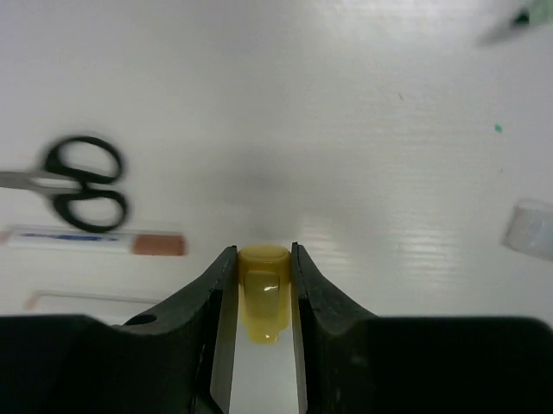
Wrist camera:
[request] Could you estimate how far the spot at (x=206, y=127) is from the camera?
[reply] The spot at (x=206, y=127) sits about 7.4 in away.
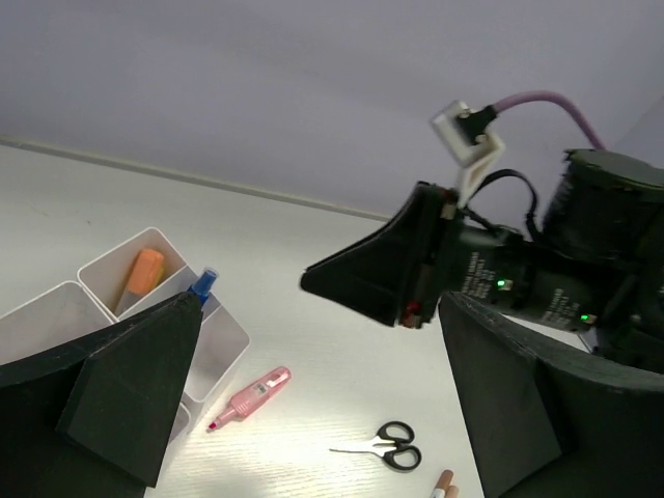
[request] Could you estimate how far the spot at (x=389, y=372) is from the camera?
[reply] The spot at (x=389, y=372) sits about 22.4 in away.
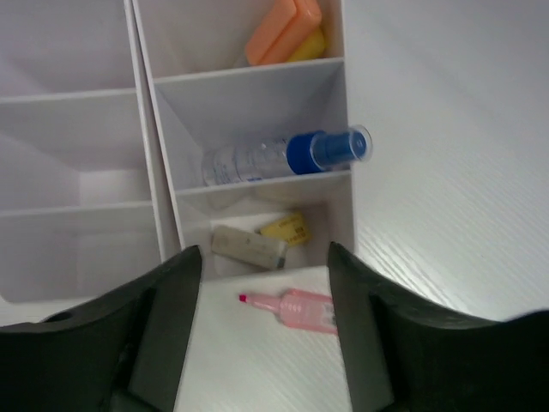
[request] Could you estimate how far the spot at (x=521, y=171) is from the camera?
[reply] The spot at (x=521, y=171) sits about 10.6 in away.
